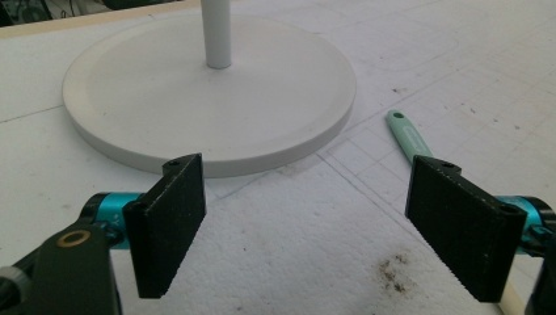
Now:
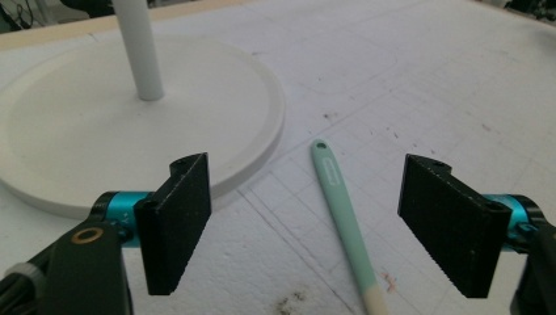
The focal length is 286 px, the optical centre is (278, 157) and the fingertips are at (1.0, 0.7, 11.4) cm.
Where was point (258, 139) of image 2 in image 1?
[334, 106]
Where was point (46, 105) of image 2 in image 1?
[119, 71]
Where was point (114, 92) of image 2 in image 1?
[182, 61]
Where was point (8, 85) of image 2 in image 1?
[81, 54]
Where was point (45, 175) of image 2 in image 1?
[126, 129]
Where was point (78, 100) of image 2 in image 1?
[148, 67]
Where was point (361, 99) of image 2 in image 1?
[428, 76]
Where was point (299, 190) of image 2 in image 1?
[381, 157]
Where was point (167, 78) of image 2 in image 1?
[232, 50]
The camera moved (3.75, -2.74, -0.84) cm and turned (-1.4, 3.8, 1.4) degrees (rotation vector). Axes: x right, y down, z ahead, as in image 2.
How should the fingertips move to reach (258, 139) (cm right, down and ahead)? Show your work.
Match in image 1: (334, 106)
Lens distortion: small
Without the rotation = (334, 106) rotated by (1.4, -3.8, -1.4) degrees = (313, 98)
Disparity in x = 313 - 258 = 55 px
Pixels from centre = 313 - 278 = 35 px
Depth = (focal length * move right - pixels from centre * move ahead) / disparity = (286 * 3.75 - 35 * (-0.84)) / 55 = (1072.5 - (-29.4)) / 55 = 1101.9 / 55 = 20.0 cm
Right of the camera = (x - centre x) * depth / focal length = (258 - 278) * 20.0 / 286 = -1.4 cm
Down from the camera = (y - centre y) * depth / focal length = (139 - 157) * 20.0 / 286 = -1.3 cm
Offset = (right, down, depth) - fingertips = (-1.4, -1.3, 20.0) - (1.0, 0.7, 11.4) = (-2.4, -2.0, 8.6) cm
Would closing now pinch that exact spot? no
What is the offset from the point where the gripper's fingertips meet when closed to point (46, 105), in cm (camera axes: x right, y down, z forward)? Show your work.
Match in image 1: (119, 71)
Lens distortion: small
Without the rotation = (119, 71) rotated by (1.4, -3.8, -1.4) degrees = (90, 64)
Disparity in x = 90 - 46 = 44 px
Pixels from centre = 90 - 278 = -188 px
Depth = (focal length * move right - pixels from centre * move ahead) / disparity = (286 * 3.75 - (-188) * (-0.84)) / 44 = (1072.5 - 157.92) / 44 = 914.58 / 44 = 20.8 cm
Right of the camera: about -17.1 cm
Down from the camera: about -3.8 cm
Offset = (right, down, depth) - fingertips = (-17.1, -3.8, 20.8) - (1.0, 0.7, 11.4) = (-18.1, -4.5, 9.4) cm
Would closing now pinch that exact spot? no
